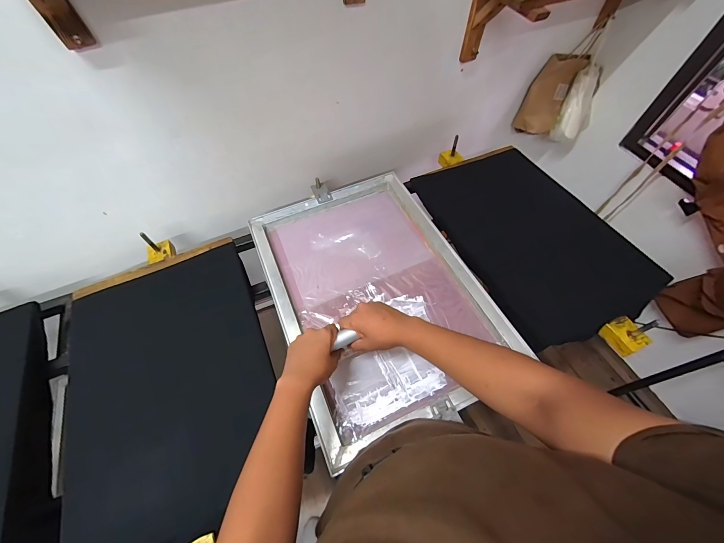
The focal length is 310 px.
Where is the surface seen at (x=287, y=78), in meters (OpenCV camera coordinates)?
(-0.218, -0.565, 0.892)

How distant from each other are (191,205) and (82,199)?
0.258 meters

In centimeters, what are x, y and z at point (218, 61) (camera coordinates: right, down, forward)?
(-38.4, -56.1, 81.6)

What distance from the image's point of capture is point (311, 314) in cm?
72.5

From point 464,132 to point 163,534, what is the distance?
134.9 centimetres

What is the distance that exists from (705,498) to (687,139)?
1.216 metres

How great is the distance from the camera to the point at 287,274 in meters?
0.790

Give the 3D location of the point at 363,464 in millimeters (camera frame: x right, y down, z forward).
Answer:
(1, 270, 428)

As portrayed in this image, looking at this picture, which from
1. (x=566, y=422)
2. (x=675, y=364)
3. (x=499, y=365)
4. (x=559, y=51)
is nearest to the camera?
(x=566, y=422)

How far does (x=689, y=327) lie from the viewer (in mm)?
1058

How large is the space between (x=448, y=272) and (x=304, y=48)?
734 mm

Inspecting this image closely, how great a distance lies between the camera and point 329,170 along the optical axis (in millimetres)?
1085

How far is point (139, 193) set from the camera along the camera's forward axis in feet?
2.917

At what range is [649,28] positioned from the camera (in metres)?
0.938

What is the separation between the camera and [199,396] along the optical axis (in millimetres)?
600

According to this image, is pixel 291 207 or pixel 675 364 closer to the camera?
pixel 291 207

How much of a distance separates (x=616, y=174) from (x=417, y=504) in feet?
4.549

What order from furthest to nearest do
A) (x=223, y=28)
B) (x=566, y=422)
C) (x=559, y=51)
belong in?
(x=559, y=51) → (x=223, y=28) → (x=566, y=422)

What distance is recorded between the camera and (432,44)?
895mm

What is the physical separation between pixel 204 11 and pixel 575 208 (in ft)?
3.637

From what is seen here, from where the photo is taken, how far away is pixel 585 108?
113.9cm

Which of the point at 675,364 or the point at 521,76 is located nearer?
the point at 521,76

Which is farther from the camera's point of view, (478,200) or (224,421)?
(478,200)
